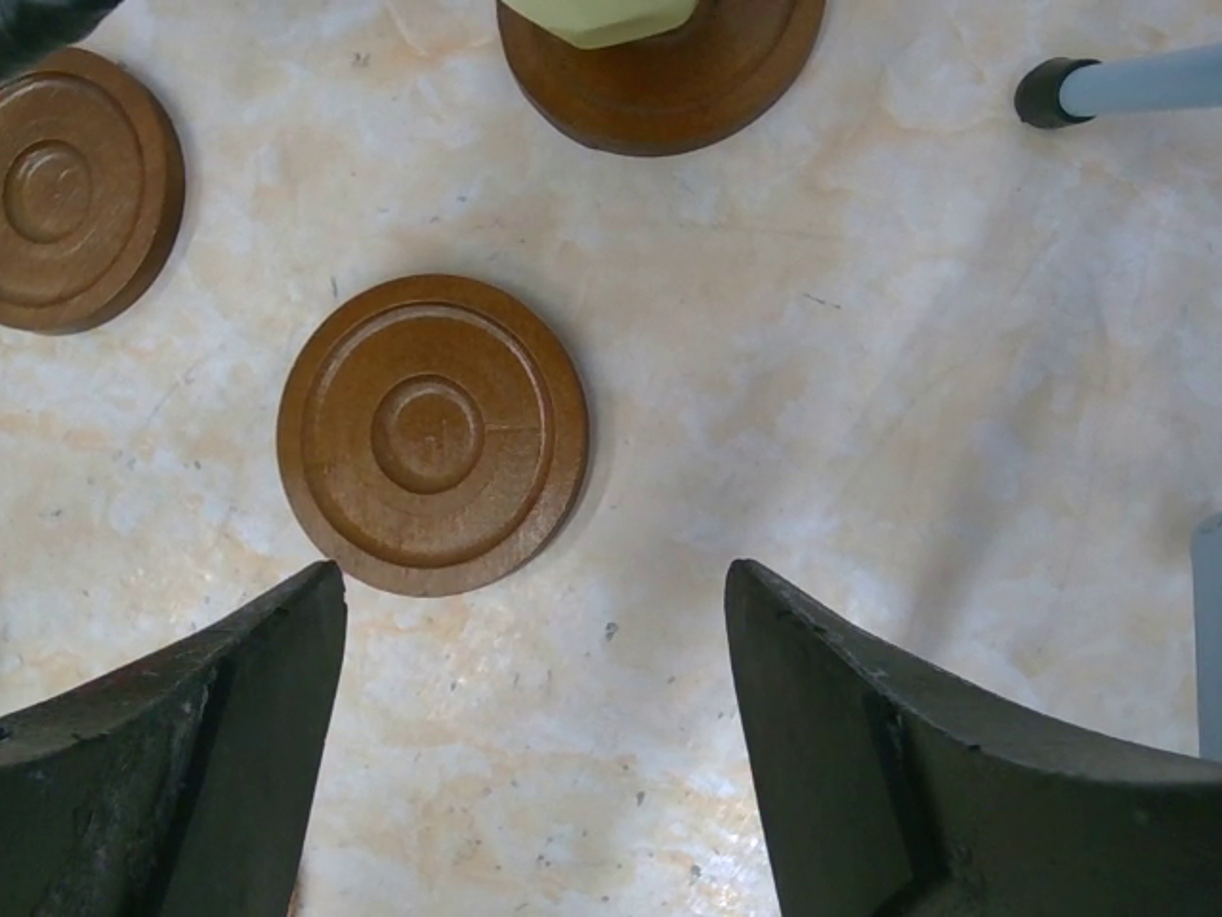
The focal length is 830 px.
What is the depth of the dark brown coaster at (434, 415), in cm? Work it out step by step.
True span ~ 10.8 cm
Edge pixels: (432, 276), (432, 595)
Span in pixels = 595 - 276 = 319 px
Distance = focal length * true span / span in pixels = 830 * 10.8 / 319 = 28.1 cm
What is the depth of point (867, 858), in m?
0.086
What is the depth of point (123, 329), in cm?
31.6
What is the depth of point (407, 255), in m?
0.295
